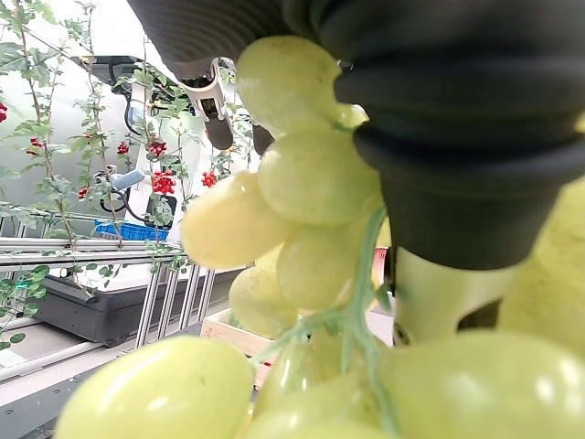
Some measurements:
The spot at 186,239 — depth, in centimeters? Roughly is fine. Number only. 9
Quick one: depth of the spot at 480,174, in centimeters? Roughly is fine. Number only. 5
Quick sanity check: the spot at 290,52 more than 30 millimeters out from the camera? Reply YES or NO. YES
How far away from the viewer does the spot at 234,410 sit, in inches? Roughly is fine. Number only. 3
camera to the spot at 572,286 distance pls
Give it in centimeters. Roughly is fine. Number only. 7
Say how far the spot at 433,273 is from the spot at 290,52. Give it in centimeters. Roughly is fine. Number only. 7
